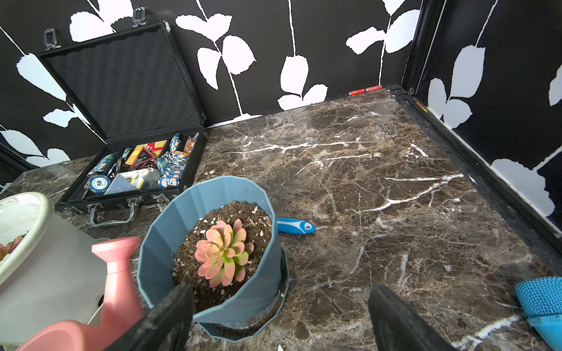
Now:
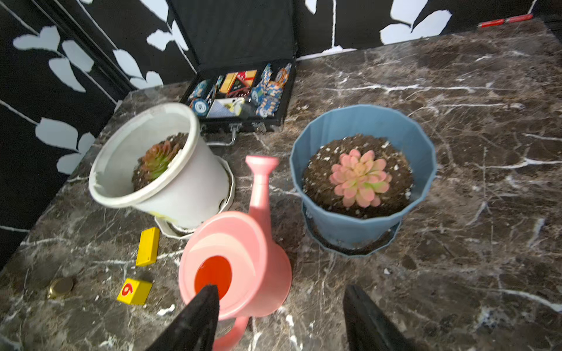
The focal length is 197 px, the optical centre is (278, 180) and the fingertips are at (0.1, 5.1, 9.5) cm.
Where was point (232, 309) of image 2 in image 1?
out of view
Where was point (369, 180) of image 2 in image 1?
[229, 254]
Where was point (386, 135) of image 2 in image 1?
[255, 201]
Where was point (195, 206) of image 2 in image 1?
[44, 317]
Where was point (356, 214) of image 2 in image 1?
[221, 295]
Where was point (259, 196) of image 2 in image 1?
[113, 288]
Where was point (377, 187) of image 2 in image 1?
[240, 259]
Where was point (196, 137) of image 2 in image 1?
[41, 231]
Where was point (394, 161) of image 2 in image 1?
[260, 227]
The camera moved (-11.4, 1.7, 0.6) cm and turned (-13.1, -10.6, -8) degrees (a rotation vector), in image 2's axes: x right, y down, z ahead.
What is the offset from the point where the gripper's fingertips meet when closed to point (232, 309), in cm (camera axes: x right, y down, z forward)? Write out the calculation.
Match in image 1: out of view, so can't triangulate
Depth ~ 16.9 cm
Right of the camera ~ -3.9 cm
Down from the camera ~ 10.3 cm
Offset = (right, down, depth) - fingertips = (-3.9, 10.3, 16.9) - (0.1, 5.1, 9.5) = (-4.0, 5.2, 7.4) cm
Would the fingertips close on that exact spot? no
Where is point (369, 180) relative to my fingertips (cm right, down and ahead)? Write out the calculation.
Match in image 1: (229, 254)
Lens distortion: small
Corrected for the turn = (229, 254) rotated by (13.1, 10.6, 8) degrees = (262, 200)
Disparity in x = 262 - 369 = -107 px
Pixels from centre = 262 - 278 = -16 px
Depth = (focal length * move right - pixels from centre * move ahead) / disparity = (197 * (-11.4) - (-16) * 0.6) / (-107) = (-2245.8 - (-9.6)) / (-107) = -2236.2 / (-107) = 20.9 cm
Right of the camera = (x - centre x) * depth / focal length = (369 - 278) * 20.9 / 197 = 9.7 cm
Down from the camera = (y - centre y) * depth / focal length = (180 - 180) * 20.9 / 197 = 0.0 cm
Offset = (right, down, depth) - fingertips = (9.7, 0.0, 20.9) - (0.1, 5.1, 9.5) = (9.6, -5.1, 11.4) cm
Would the fingertips close on that exact spot? no
